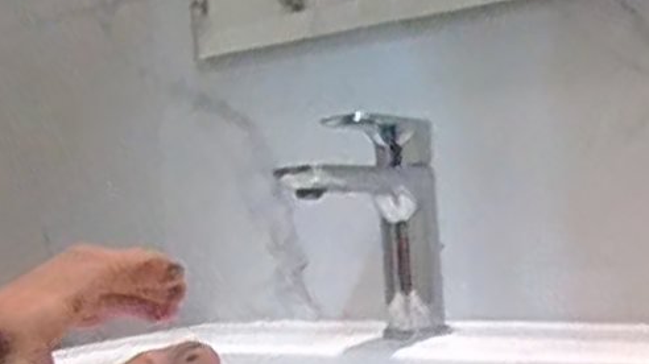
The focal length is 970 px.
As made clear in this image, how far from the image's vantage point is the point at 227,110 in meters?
0.857

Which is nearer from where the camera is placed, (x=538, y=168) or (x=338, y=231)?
(x=538, y=168)

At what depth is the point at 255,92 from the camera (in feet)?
2.782

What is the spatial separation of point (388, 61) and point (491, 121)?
100 millimetres

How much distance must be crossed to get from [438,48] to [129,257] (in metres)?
0.430

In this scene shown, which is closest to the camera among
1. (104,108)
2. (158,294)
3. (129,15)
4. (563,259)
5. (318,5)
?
(158,294)

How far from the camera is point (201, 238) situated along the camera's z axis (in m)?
0.925

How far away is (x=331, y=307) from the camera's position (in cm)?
85.9

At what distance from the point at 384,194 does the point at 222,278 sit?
0.281 meters

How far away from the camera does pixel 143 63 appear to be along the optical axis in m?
1.031

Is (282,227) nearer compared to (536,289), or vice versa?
(536,289)

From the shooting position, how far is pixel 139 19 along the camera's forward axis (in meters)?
1.014

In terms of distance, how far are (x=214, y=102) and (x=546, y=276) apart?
0.328m

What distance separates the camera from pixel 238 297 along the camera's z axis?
0.886m

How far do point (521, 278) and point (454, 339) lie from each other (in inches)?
4.58

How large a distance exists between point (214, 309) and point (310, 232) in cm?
12.9

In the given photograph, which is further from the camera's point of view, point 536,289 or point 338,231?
point 338,231

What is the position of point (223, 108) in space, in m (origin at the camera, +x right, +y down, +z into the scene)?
(-0.089, -0.064, 0.860)

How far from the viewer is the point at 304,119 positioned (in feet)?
2.669

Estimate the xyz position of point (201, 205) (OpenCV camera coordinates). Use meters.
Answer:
(-0.118, 0.022, 0.935)

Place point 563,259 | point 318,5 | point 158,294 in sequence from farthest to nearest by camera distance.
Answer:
point 318,5 → point 563,259 → point 158,294

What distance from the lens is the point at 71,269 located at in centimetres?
38.8

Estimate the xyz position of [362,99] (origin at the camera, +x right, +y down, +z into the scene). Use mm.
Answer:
(31, -69, 806)
